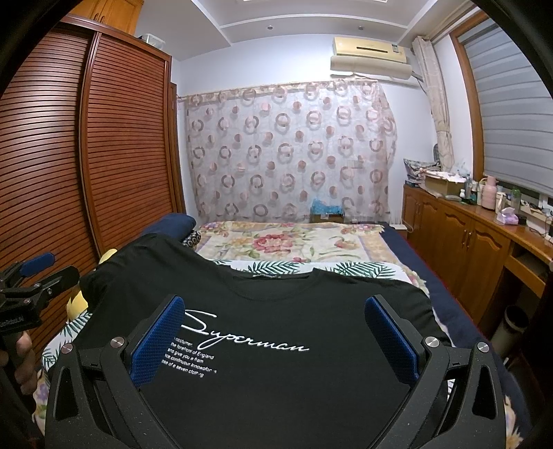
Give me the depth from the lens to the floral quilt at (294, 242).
1.256 m
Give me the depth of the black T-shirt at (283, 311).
0.341 m
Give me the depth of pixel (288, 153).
2.037 m
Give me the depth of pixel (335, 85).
1.694 m
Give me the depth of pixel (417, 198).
1.679 m
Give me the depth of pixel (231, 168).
2.177 m
